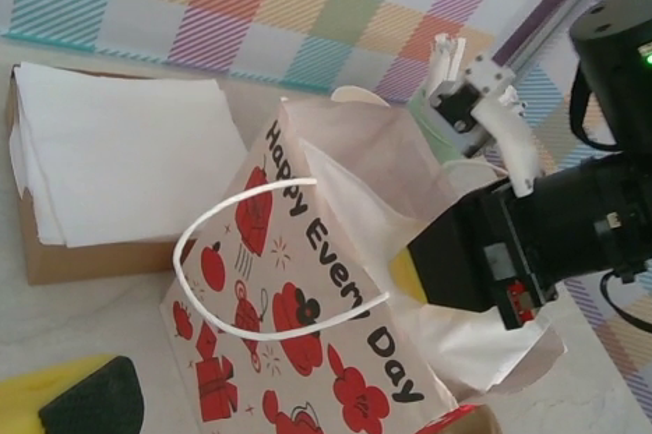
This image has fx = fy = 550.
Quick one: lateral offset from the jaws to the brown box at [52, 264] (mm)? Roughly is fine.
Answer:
About 277mm to the left, I think.
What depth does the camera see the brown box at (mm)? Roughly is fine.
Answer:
I'd say 433mm.
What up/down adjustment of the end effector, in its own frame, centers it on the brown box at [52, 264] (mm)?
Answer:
Move the gripper 182mm down.
